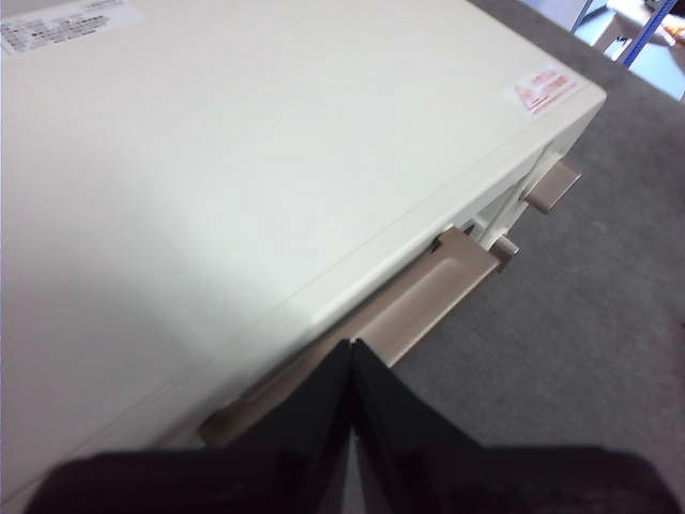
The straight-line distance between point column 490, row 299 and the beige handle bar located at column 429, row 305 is 0.257 meters.
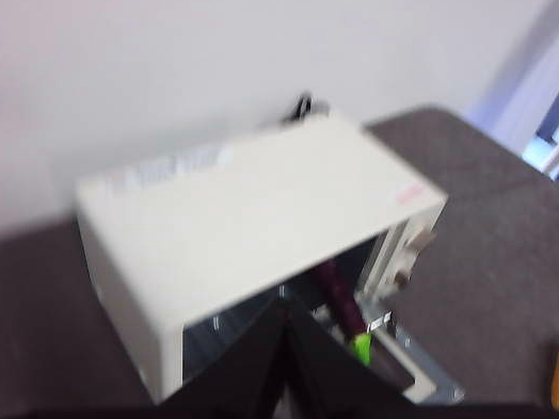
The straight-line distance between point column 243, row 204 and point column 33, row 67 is 0.303 meters.
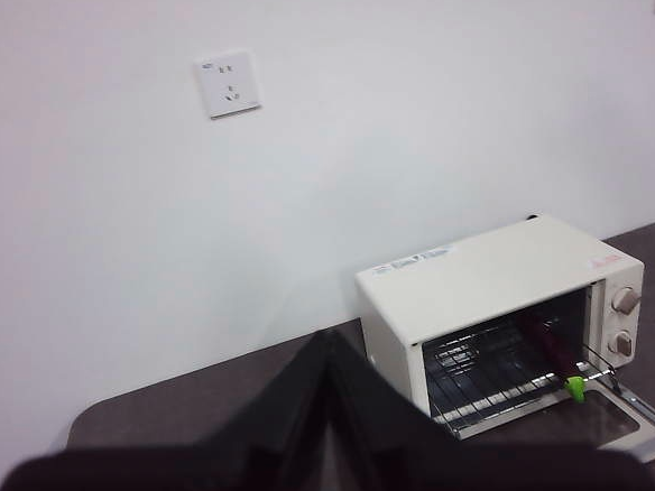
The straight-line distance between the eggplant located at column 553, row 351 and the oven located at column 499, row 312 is 0.117 meters.
